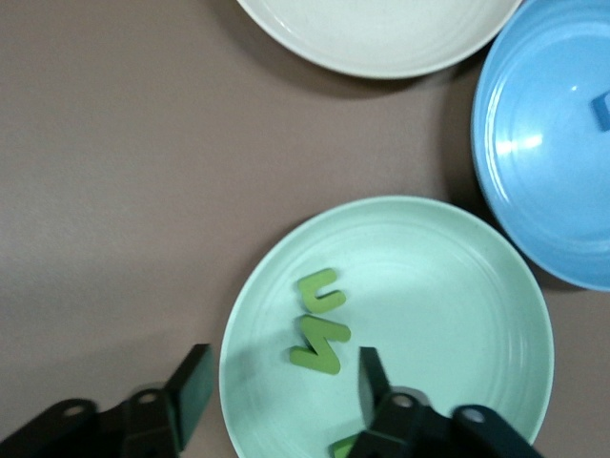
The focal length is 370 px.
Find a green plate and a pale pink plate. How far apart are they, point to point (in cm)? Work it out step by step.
Green plate: pixel (448, 316), depth ≈ 22.8 cm
Pale pink plate: pixel (381, 39), depth ≈ 21.8 cm
Difference in the image plane ≈ 17.2 cm
Depth difference = 22.8 - 21.8 = 1.0 cm
Straight-line distance = sqrt(difference in the image plane^2 + depth difference^2) = sqrt(17.2^2 + 1.0^2) = 17.2 cm
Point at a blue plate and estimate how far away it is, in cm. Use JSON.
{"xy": [543, 191], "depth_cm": 23.2}
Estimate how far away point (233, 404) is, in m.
0.201
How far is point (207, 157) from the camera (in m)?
0.215
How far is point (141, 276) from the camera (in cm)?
21.3
